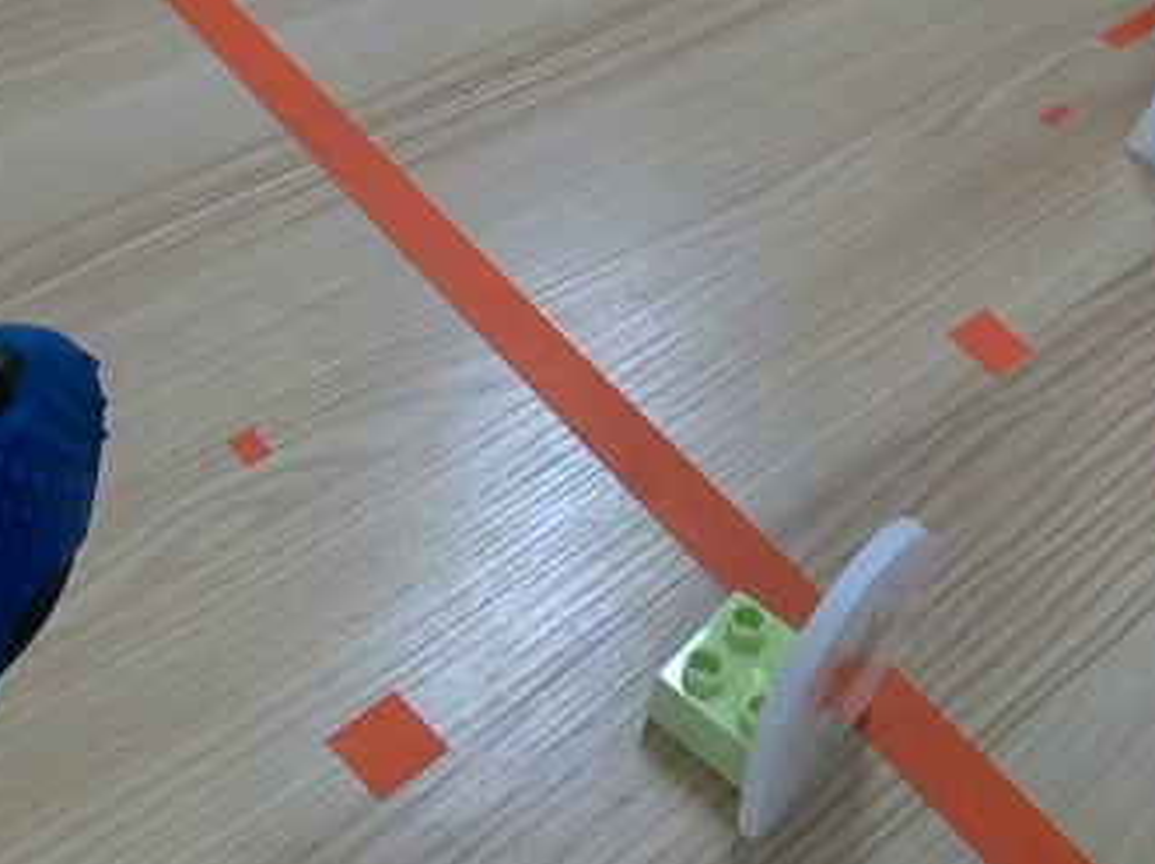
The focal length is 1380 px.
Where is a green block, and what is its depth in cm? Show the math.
Pixel: (712, 690)
Edge pixels: (691, 750), (749, 600)
Size in the image = √((749 − 691)² + (750 − 600)²) = 161 px
Physical size ≈ 3.6 cm
Distance = focal length × physical size / size in the image = 1380 × 3.6 / 161 = 30.9 cm
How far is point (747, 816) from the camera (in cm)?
29.1
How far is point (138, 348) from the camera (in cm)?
38.0
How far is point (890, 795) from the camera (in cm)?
31.5
